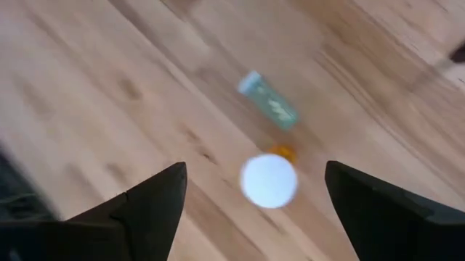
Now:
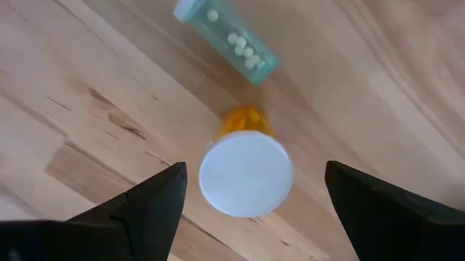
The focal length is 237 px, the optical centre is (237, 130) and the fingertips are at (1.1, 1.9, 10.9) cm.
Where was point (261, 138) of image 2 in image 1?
[278, 157]
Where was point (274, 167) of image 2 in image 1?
[284, 175]
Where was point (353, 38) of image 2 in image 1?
[352, 103]
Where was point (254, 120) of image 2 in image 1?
[285, 154]
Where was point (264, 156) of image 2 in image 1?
[279, 168]
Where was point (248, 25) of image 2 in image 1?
[281, 95]
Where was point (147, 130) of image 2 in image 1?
[217, 158]
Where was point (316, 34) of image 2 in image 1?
[325, 100]
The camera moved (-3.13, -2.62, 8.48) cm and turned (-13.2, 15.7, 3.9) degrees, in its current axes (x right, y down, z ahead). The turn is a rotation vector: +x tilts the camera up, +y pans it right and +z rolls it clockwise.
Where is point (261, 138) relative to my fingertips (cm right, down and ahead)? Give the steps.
In image 1: (278, 157)
Lens distortion: small
With the camera's turn undone = (278, 157) rotated by (13.2, -15.7, -3.9) degrees = (212, 101)
Shift in x = 212 - 261 = -49 px
Pixels from centre = 212 - 237 = -25 px
Depth = (focal length * move right - pixels from centre * move ahead) / shift = (237 * (-3.13) - (-25) * 8.48) / (-49) = (-741.81 - (-212)) / (-49) = -529.81 / (-49) = 10.8 cm
Right of the camera = (x - centre x) * depth / focal length = (261 - 237) * 10.8 / 237 = 1.1 cm
Down from the camera = (y - centre y) * depth / focal length = (138 - 130) * 10.8 / 237 = 0.4 cm
From the fingertips = (right, down, depth) - fingertips = (1.1, 0.4, 10.8) - (1.1, 1.9, 10.9) = (0.0, -1.5, -0.1) cm
Is that point where the fingertips would close? maybe
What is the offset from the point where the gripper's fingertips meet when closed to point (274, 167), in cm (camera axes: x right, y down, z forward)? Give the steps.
In image 1: (284, 175)
Lens distortion: small
With the camera's turn undone = (284, 175) rotated by (13.2, -15.7, -3.9) degrees = (219, 118)
Shift in x = 219 - 274 = -55 px
Pixels from centre = 219 - 237 = -18 px
Depth = (focal length * move right - pixels from centre * move ahead) / shift = (237 * (-3.13) - (-18) * 8.48) / (-55) = (-741.81 - (-152.64)) / (-55) = -589.17 / (-55) = 10.7 cm
Right of the camera = (x - centre x) * depth / focal length = (274 - 237) * 10.7 / 237 = 1.7 cm
Down from the camera = (y - centre y) * depth / focal length = (167 - 130) * 10.7 / 237 = 1.7 cm
From the fingertips = (right, down, depth) - fingertips = (1.7, 1.7, 10.7) - (1.1, 1.9, 10.9) = (0.6, -0.2, -0.2) cm
Is that point where the fingertips would close? yes
